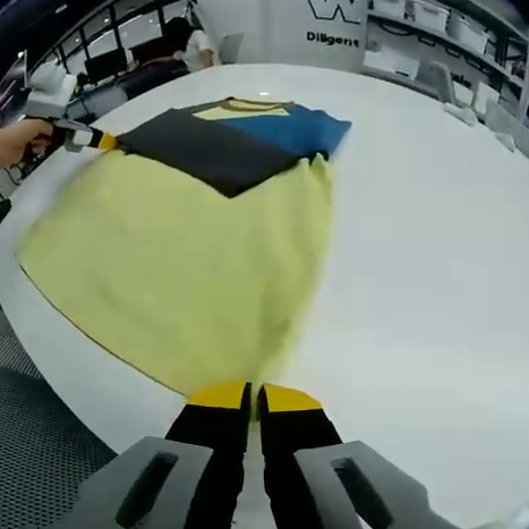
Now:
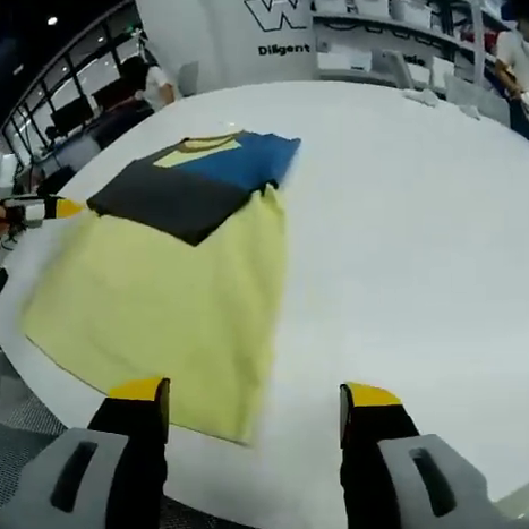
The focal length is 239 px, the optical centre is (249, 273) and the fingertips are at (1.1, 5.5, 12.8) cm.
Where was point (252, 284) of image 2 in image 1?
[290, 248]
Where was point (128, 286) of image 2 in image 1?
[146, 225]
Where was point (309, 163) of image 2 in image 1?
[357, 146]
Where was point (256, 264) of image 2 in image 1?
[296, 228]
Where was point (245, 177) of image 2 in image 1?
[293, 143]
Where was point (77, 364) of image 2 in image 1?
[71, 304]
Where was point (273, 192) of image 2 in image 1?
[323, 162]
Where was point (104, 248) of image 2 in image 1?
[128, 187]
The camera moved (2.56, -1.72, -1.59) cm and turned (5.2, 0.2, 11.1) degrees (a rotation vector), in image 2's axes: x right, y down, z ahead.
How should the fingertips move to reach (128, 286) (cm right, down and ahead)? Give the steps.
In image 1: (146, 225)
Lens distortion: too large to triangulate
Depth by eye ≈ 21.1 cm
Right of the camera ≈ -11.8 cm
Down from the camera ≈ 1.2 cm
From the fingertips = (right, down, depth) - fingertips = (-11.8, 1.2, 21.1) - (1.1, 5.5, 12.8) = (-12.9, -4.3, 8.3) cm
Would the fingertips close on that exact spot? no
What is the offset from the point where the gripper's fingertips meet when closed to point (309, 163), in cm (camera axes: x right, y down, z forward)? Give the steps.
In image 1: (357, 146)
Lens distortion: too large to triangulate
Depth by eye ≈ 28.3 cm
Right of the camera ≈ 7.9 cm
Down from the camera ≈ -14.4 cm
From the fingertips = (right, down, depth) - fingertips = (7.9, -14.4, 28.3) - (1.1, 5.5, 12.8) = (6.8, -19.9, 15.5) cm
Would the fingertips close on that exact spot? no
